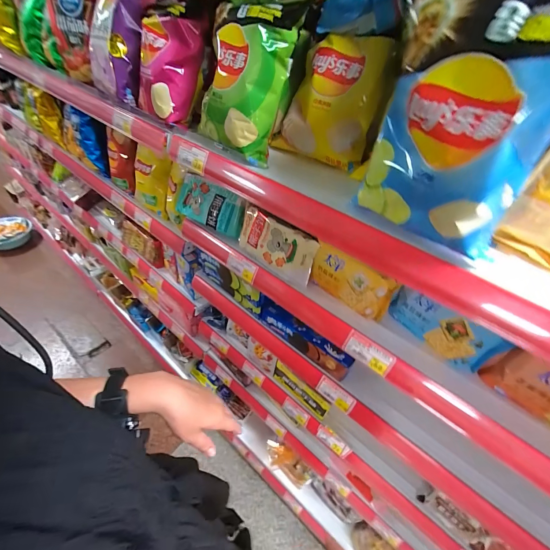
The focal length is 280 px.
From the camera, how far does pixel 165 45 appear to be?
444 millimetres

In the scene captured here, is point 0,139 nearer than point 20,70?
No

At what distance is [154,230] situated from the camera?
0.73 metres

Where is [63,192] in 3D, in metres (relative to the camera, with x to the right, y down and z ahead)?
(-0.865, -0.338, 1.144)

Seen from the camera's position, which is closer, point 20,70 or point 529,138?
point 529,138

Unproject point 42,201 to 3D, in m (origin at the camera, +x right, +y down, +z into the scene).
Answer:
(-1.300, -0.412, 1.561)

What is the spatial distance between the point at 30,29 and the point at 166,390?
96.0 centimetres

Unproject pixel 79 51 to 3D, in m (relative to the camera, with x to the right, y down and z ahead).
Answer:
(-0.400, -0.459, 0.574)

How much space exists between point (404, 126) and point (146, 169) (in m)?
0.60

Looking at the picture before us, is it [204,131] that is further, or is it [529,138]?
[204,131]

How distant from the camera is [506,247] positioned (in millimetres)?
322

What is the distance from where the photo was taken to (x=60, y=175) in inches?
47.67

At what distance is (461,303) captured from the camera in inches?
11.83

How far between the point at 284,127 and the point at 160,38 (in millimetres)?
237

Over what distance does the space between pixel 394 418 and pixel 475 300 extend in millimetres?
341

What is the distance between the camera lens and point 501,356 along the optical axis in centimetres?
37.8

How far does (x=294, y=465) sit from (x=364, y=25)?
1.08 m

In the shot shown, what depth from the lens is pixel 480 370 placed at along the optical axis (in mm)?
396

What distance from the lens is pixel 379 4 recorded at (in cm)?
33.2

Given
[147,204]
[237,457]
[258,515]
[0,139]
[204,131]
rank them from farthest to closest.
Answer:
[0,139], [237,457], [258,515], [147,204], [204,131]

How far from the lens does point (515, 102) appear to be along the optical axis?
19.0 centimetres

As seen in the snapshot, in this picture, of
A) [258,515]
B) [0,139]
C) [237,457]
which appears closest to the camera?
[258,515]

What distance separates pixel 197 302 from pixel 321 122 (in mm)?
608
